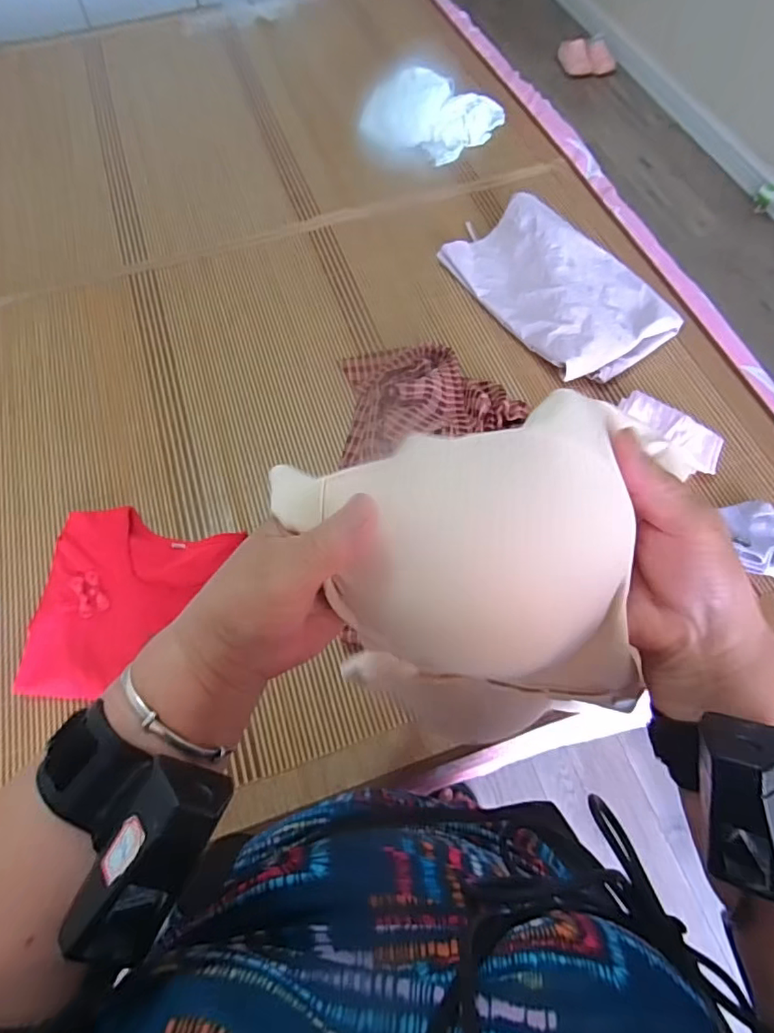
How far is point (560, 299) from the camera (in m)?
0.79
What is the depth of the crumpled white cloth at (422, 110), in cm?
99.2
